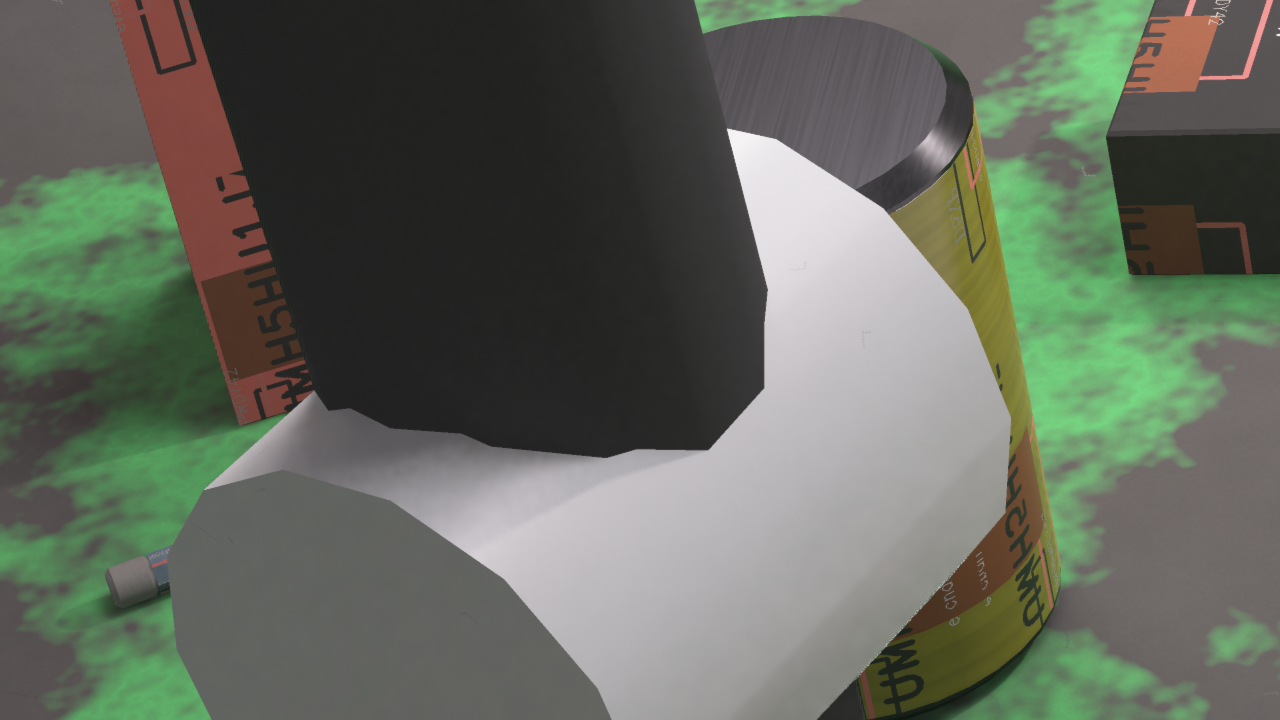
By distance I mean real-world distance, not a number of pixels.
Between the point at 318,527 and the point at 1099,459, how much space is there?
30.2 centimetres

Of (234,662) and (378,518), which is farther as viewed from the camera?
(234,662)

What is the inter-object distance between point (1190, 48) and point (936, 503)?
1.010 ft

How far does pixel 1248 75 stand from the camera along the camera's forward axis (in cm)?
91.9

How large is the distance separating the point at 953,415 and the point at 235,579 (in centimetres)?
10.3

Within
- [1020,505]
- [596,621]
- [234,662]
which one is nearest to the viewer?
[596,621]

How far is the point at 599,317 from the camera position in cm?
59.8

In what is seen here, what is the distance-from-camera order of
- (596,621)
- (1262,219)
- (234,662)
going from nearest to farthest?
(596,621), (234,662), (1262,219)

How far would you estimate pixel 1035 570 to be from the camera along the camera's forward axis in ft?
2.724

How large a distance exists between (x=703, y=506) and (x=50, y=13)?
1.764 ft

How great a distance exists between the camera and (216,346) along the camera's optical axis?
93.9 centimetres

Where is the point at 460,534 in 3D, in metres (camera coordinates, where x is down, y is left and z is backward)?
(0.022, 0.023, -0.595)

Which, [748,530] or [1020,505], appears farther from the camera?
[1020,505]

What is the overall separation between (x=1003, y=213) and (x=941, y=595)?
0.165 m

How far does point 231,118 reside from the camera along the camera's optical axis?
60.2 cm

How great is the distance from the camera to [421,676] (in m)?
0.615

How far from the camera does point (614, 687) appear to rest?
595 millimetres

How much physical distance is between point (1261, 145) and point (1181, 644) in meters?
0.120

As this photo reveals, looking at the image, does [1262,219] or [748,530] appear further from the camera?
[1262,219]

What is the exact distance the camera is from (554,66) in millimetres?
580

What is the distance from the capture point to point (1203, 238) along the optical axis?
92.0 centimetres

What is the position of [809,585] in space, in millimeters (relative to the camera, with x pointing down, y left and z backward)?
(30, -23, -623)

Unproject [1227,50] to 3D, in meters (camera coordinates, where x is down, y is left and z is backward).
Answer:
(-0.062, -0.118, -0.928)
